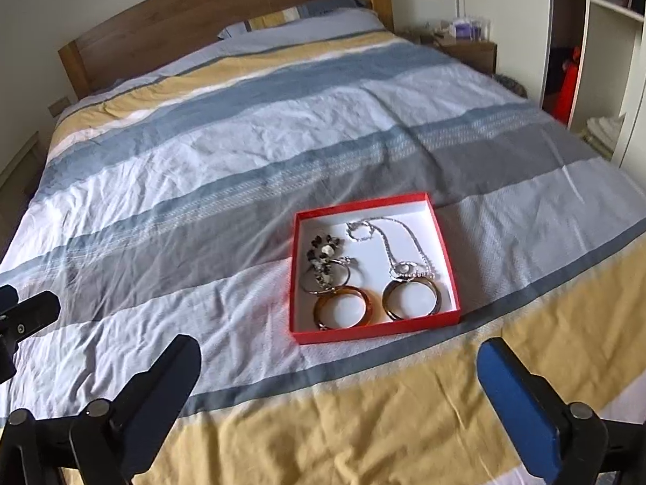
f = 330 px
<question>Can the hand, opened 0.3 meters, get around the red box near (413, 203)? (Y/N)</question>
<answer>Y</answer>
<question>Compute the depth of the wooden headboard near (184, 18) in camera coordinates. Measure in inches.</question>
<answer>roughly 50.0 inches</answer>
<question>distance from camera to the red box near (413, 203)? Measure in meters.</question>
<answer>roughly 0.494 meters</answer>
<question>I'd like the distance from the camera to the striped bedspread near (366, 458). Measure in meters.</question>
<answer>roughly 0.292 meters</answer>
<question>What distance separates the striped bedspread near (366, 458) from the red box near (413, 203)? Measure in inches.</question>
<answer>roughly 14.1 inches</answer>
